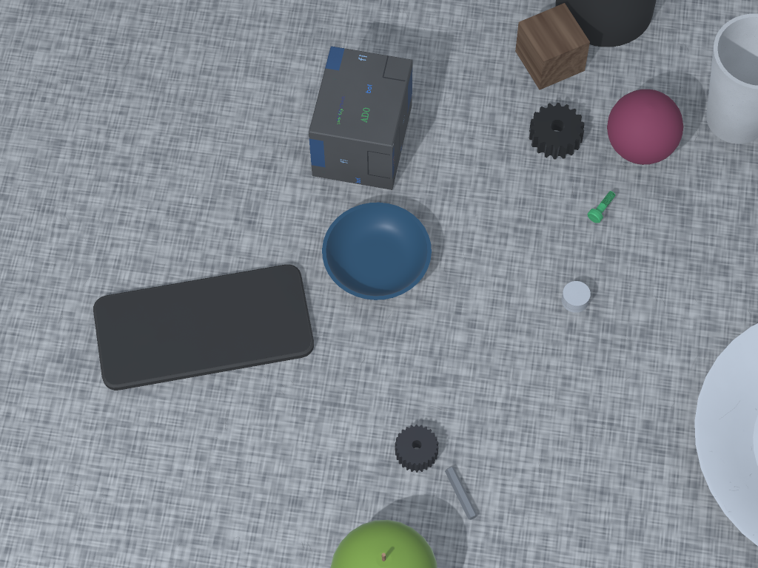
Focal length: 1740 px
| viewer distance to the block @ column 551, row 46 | 1.33 meters. |
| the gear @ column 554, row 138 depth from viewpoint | 1.32 meters. |
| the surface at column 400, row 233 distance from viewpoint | 1.29 meters. |
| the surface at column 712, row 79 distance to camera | 1.28 meters. |
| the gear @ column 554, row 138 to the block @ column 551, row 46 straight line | 0.07 meters. |
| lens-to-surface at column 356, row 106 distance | 1.27 meters. |
